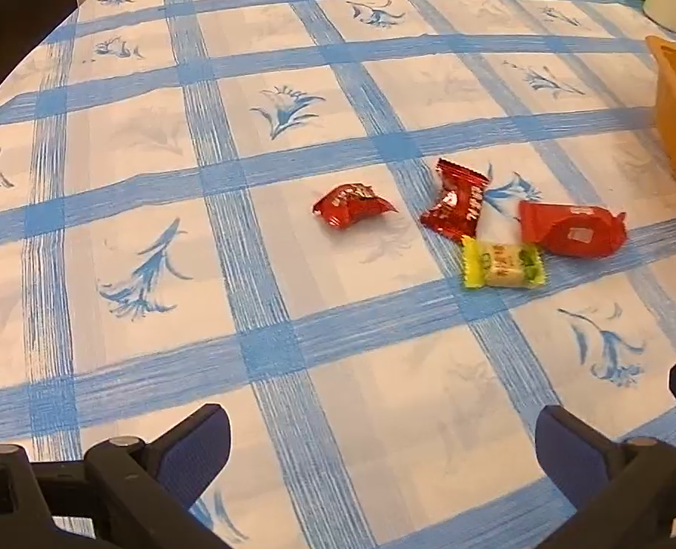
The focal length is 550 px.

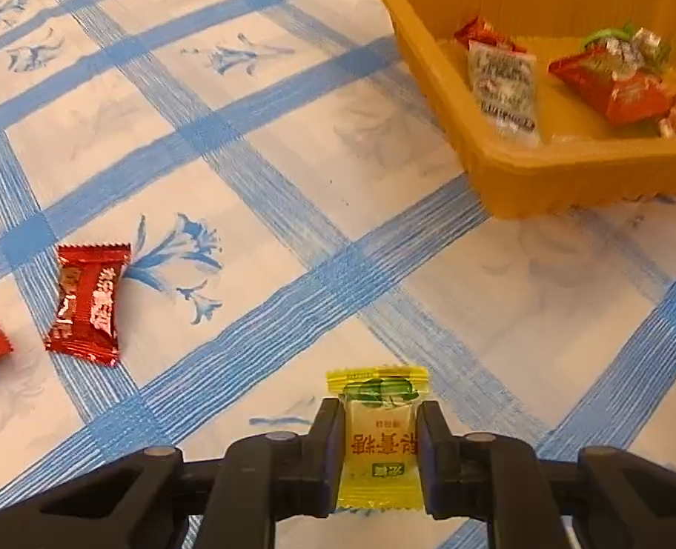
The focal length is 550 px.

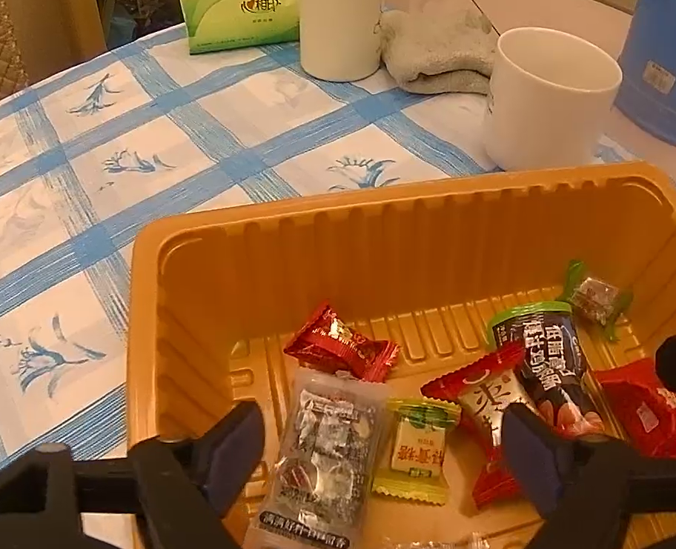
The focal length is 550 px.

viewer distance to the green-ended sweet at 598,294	27.1 cm.
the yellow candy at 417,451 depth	22.4 cm.
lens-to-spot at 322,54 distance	42.2 cm.
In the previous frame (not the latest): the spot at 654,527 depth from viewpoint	6.0 cm.
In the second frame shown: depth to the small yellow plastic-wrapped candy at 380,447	14.5 cm.
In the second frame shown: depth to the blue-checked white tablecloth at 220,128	29.2 cm.
